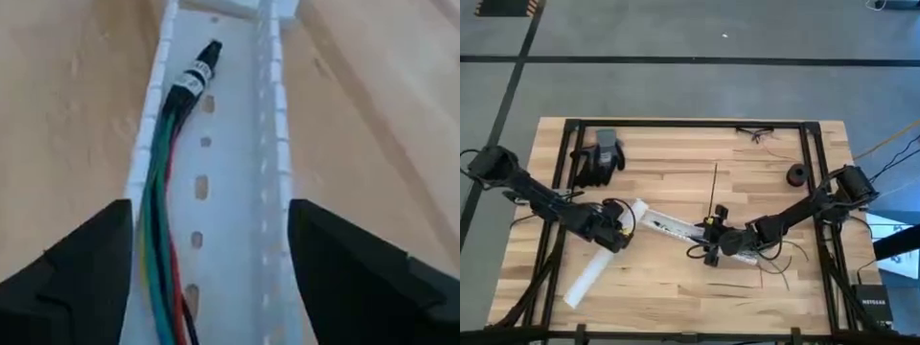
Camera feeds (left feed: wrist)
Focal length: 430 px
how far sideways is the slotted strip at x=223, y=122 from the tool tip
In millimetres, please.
11 mm right
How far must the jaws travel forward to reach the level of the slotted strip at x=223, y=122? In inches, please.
4.1 in
